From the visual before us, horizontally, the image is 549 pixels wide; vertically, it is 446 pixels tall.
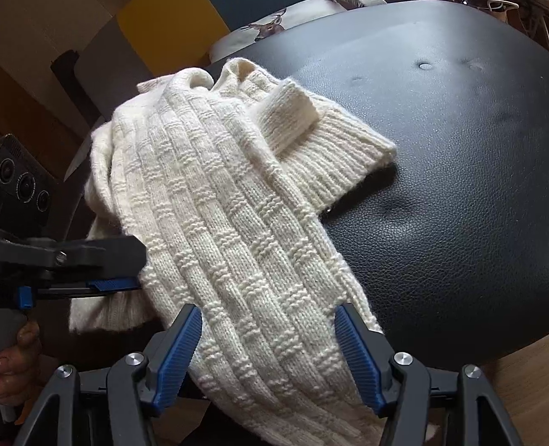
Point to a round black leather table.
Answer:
(461, 195)

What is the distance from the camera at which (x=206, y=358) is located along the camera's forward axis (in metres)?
0.14

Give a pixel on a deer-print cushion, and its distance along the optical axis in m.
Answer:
(273, 27), 0.653 m

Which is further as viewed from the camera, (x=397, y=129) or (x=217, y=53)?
(x=217, y=53)

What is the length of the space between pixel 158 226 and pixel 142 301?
0.08m

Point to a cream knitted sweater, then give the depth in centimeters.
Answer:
(230,217), 16.7 centimeters

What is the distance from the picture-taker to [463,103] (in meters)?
0.17

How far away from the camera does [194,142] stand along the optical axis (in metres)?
0.19

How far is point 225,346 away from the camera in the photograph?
0.467ft

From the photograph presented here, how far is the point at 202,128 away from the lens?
0.656 ft

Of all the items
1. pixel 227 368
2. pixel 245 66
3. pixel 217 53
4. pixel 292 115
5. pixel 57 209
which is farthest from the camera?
pixel 217 53

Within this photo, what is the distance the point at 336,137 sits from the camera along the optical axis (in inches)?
7.59

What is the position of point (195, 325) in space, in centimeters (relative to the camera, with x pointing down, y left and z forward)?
(4.7, 3.6, 10.8)

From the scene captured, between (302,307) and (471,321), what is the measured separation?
0.10 m

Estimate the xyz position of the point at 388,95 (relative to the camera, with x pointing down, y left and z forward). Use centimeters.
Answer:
(-12.1, -10.7, 20.5)

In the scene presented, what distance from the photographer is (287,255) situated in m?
0.15

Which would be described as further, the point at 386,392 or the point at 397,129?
the point at 397,129

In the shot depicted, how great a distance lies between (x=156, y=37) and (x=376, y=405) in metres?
1.22

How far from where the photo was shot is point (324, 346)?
0.13 meters

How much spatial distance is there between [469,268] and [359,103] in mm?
172
